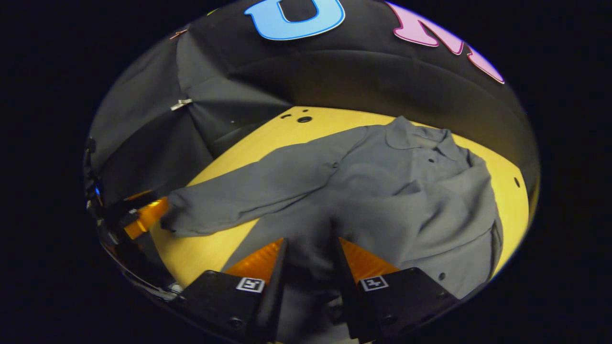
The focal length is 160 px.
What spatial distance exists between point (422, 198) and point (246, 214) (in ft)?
0.941

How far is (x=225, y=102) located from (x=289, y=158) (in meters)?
0.576

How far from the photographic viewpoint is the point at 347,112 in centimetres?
52.0

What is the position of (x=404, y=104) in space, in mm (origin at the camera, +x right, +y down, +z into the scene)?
(314, -260, 370)

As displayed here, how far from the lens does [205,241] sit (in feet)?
0.738

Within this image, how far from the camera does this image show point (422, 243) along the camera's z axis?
13.7cm

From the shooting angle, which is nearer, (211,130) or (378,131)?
(378,131)

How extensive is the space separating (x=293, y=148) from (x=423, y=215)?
0.319 metres

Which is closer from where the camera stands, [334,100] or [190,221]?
[190,221]

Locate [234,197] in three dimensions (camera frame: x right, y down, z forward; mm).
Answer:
(-145, 49, 280)

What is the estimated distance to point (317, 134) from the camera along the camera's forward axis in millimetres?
428

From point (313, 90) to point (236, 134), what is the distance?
45.5cm

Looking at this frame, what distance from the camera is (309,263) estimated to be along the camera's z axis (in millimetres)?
165

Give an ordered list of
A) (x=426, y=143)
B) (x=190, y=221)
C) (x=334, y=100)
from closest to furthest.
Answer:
(x=190, y=221), (x=426, y=143), (x=334, y=100)

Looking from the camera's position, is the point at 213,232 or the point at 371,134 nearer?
the point at 213,232

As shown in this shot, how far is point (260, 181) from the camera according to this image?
0.304 metres

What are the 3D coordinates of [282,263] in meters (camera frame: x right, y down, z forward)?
(-0.018, 0.073, 0.096)

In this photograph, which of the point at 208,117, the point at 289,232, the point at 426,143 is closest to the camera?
the point at 289,232

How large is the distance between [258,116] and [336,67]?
0.463 metres

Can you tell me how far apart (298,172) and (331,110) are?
405 mm

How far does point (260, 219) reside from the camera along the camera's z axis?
244 millimetres

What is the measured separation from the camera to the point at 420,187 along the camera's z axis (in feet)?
0.715

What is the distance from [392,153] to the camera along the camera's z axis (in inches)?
12.20
